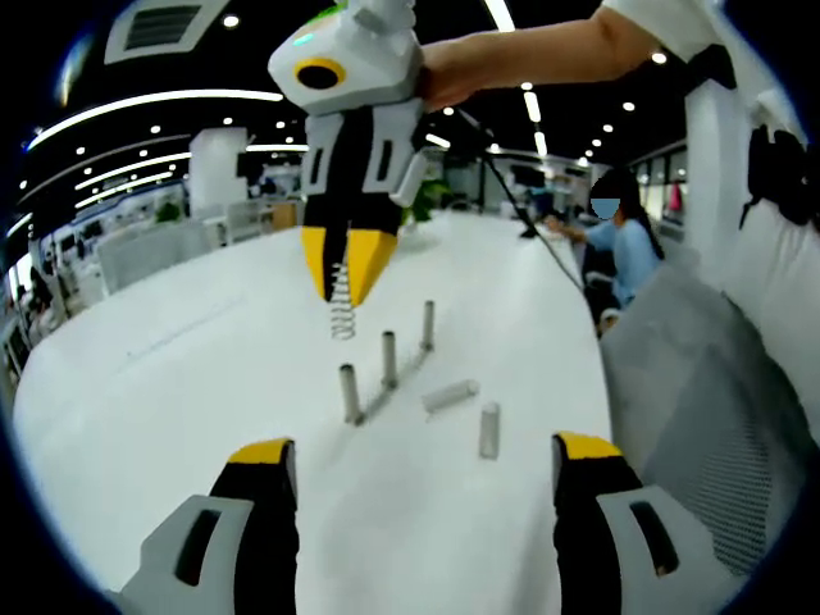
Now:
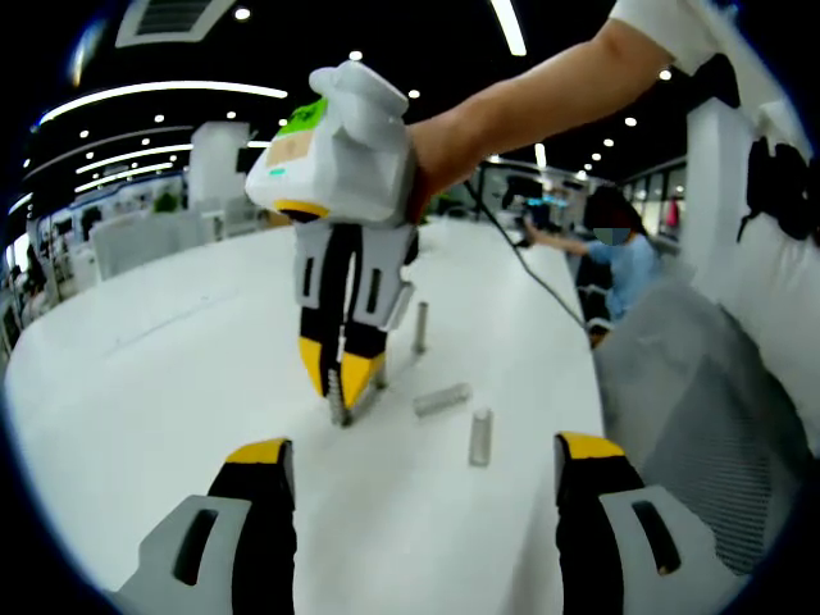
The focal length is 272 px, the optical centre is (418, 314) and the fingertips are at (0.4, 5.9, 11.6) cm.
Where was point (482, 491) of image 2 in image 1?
[491, 485]
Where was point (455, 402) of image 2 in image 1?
[463, 398]
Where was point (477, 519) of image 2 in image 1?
[487, 511]
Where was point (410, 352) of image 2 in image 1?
[419, 350]
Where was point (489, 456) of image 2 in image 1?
[498, 449]
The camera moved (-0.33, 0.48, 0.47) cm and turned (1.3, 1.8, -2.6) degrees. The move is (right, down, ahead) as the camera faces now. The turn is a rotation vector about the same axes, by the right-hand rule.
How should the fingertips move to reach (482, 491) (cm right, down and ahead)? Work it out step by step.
In image 1: (491, 485)
Lens distortion: too large to triangulate
Depth ≈ 15.5 cm
Right of the camera ≈ 4.4 cm
Down from the camera ≈ 12.2 cm
Offset = (right, down, depth) − fingertips = (4.4, 12.2, 15.5) − (0.4, 5.9, 11.6) = (4.0, 6.3, 3.9) cm
If I closed now, would that point be between the fingertips? no
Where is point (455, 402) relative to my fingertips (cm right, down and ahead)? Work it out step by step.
In image 1: (463, 398)
Lens distortion: small
Corrected for the turn = (463, 398) rotated by (-1.3, -1.8, 2.6) degrees = (451, 406)
Disparity in x = 451 − 455 = -4 px, too small to triangulate
Depth ≈ 23.6 cm
Right of the camera ≈ 3.3 cm
Down from the camera ≈ 8.1 cm
Offset = (right, down, depth) − fingertips = (3.3, 8.1, 23.6) − (0.4, 5.9, 11.6) = (2.9, 2.2, 12.0) cm
If I closed now, would that point be between the fingertips? no
